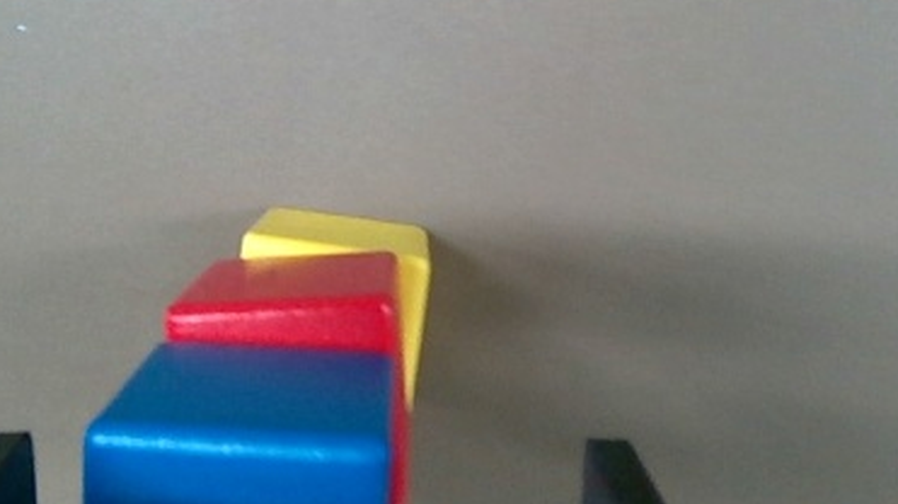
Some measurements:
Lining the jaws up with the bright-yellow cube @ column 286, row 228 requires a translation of 0.01m to the left and 0.02m up.
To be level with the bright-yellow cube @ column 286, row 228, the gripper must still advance 0.11m.
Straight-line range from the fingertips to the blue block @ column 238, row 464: 0.02m.
